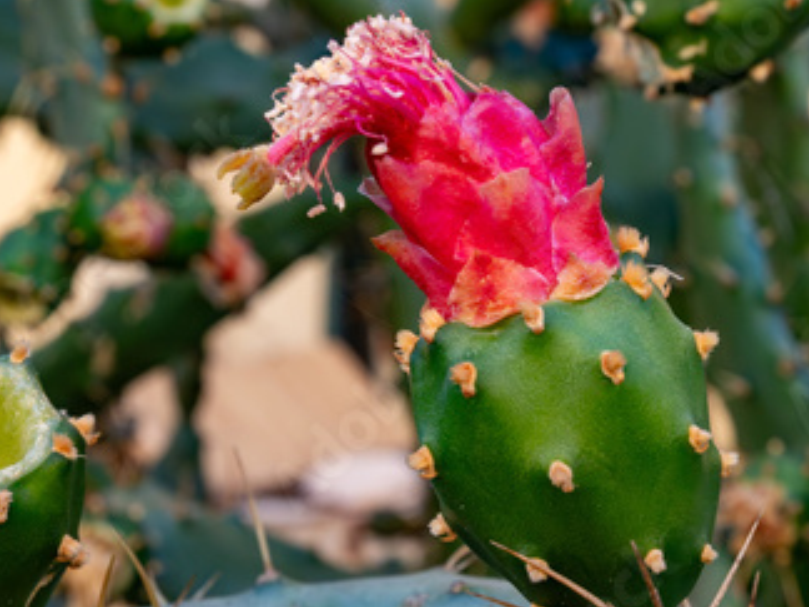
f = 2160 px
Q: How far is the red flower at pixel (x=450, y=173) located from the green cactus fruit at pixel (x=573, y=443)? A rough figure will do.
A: Measured point to point, the red flower at pixel (x=450, y=173) and the green cactus fruit at pixel (x=573, y=443) are 4 centimeters apart.
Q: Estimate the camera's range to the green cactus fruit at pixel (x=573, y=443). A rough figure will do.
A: Along the camera's viewing axis, the green cactus fruit at pixel (x=573, y=443) is 25 centimeters out.
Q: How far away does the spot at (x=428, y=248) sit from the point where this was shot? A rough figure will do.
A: Along the camera's viewing axis, the spot at (x=428, y=248) is 26 centimeters out.
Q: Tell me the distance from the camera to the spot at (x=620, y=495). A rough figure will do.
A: The spot at (x=620, y=495) lies at roughly 25 centimeters from the camera.
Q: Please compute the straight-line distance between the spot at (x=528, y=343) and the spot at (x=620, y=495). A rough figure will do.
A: A string stretched from the spot at (x=528, y=343) to the spot at (x=620, y=495) would measure 2 centimeters.
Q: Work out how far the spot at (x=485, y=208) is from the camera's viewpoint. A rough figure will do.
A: The distance between the camera and the spot at (x=485, y=208) comes out to 25 centimeters.
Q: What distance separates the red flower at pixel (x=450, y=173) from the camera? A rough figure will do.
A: In this image, the depth of the red flower at pixel (x=450, y=173) is roughly 26 centimeters.
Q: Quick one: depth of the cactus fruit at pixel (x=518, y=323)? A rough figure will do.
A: The estimated depth of the cactus fruit at pixel (x=518, y=323) from the camera is 25 centimeters.
